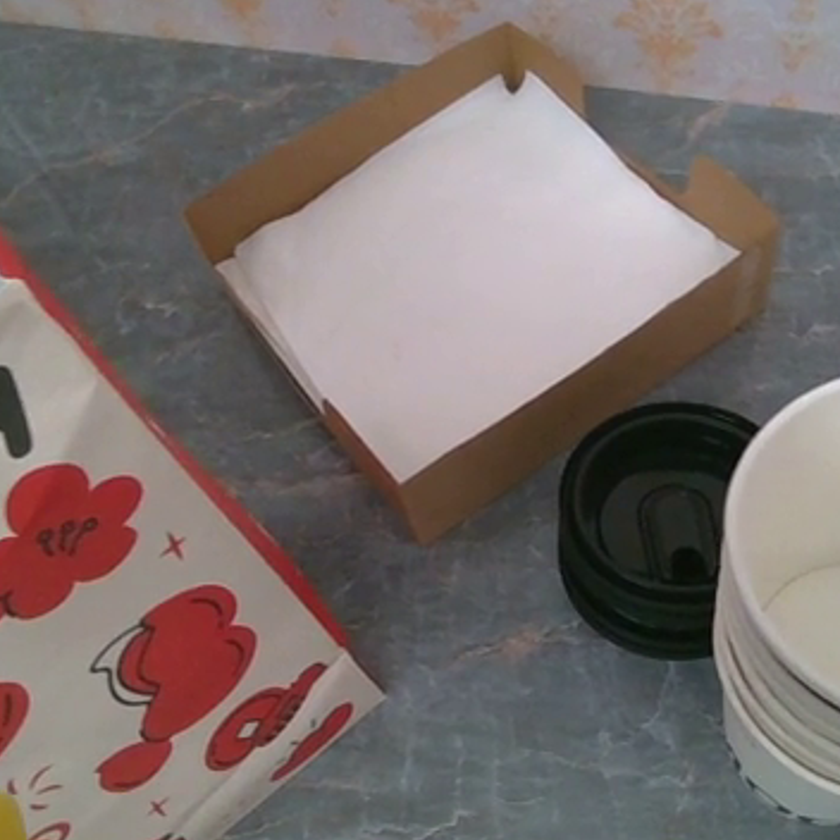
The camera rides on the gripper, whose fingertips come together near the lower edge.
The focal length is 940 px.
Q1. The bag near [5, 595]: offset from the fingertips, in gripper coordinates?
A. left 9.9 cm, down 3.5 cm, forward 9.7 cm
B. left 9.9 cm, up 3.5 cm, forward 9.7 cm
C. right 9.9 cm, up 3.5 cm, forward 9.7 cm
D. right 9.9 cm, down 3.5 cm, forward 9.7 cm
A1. A

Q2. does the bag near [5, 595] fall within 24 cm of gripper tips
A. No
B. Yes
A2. B

